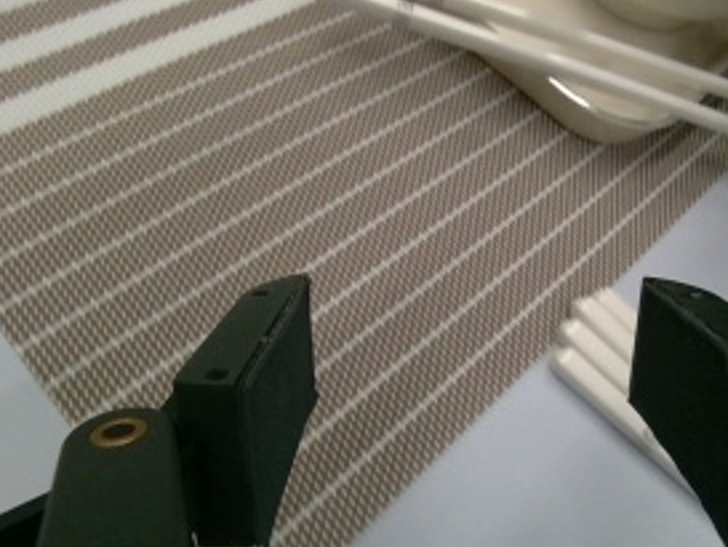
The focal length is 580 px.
Question: I need the actual distance from the spot at (89,204) to the spot at (630,438), not the on-screen one. Reply in plain English.
Answer: 166 millimetres

Question: Measure the spot at (396,257) to the spot at (137,521), straight line. Reply in plain English.
Answer: Straight line: 128 millimetres.

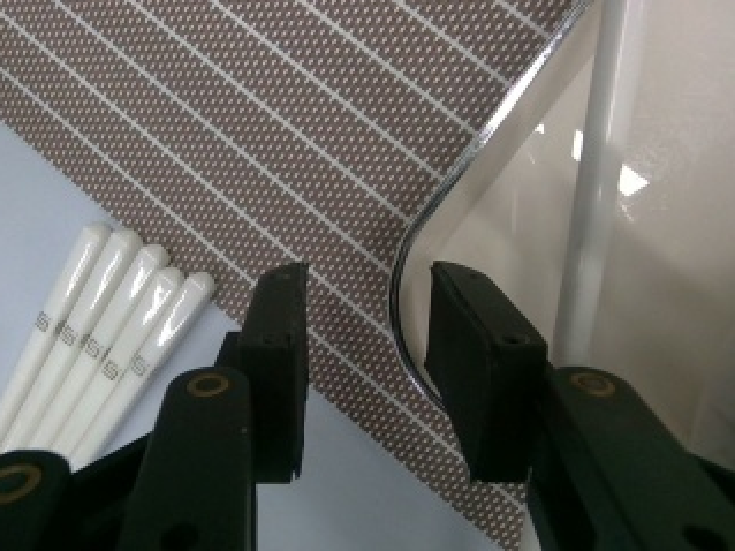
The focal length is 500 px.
Question: I need the actual distance from the spot at (88,245) to the spot at (261,210), not the on-screen one. Reply in plain English.
Answer: 49 millimetres

Question: Measure the spot at (28,210) to the spot at (332,485), straight line. Reply in plain English.
Answer: Straight line: 119 millimetres.

